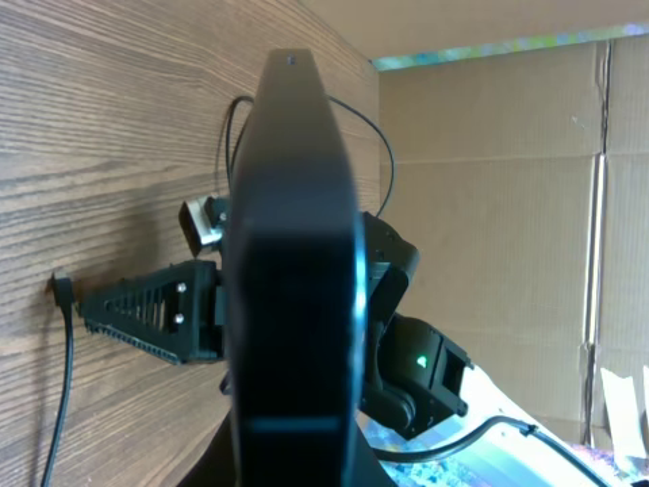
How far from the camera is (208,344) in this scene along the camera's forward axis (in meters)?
0.289

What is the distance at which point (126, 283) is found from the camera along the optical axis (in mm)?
284

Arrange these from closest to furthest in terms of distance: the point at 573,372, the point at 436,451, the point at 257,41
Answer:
the point at 436,451, the point at 257,41, the point at 573,372

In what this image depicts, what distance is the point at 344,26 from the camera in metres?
0.753

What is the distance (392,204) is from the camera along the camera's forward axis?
3.431ft

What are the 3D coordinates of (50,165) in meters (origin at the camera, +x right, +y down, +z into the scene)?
(-0.194, -0.055, 0.299)

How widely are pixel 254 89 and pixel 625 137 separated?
2.391ft

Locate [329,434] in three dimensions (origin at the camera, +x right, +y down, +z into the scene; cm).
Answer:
(0.0, 2.2, 5.0)

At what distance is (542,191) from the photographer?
3.029 ft

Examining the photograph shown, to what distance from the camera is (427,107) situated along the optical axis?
99.5 cm

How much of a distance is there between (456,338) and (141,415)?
79.3 cm

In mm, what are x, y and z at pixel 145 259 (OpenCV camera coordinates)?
(-160, 14, 383)

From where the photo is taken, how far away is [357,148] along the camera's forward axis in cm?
89.5

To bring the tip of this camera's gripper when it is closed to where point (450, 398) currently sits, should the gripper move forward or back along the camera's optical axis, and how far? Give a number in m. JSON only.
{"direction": "forward", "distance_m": 0.229}

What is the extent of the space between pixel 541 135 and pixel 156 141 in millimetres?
800

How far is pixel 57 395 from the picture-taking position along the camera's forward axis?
1.009 ft

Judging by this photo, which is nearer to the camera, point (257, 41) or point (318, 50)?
point (257, 41)

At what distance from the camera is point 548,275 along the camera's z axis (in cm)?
93.4

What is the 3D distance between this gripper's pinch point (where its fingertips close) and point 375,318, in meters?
0.230

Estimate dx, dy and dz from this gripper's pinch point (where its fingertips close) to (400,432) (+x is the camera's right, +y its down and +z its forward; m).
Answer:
(0.064, 0.108, 0.239)

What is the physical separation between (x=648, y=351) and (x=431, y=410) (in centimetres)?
78.7

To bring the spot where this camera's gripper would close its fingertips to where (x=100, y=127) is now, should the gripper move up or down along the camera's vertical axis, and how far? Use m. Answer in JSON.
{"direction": "up", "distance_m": 0.126}

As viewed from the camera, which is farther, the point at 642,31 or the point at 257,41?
the point at 642,31

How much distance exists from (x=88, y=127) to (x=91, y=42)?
6.6 centimetres

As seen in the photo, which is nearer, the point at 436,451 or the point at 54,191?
the point at 54,191

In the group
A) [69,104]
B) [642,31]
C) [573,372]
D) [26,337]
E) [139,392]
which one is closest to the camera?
[26,337]

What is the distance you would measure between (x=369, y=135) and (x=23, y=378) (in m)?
0.815
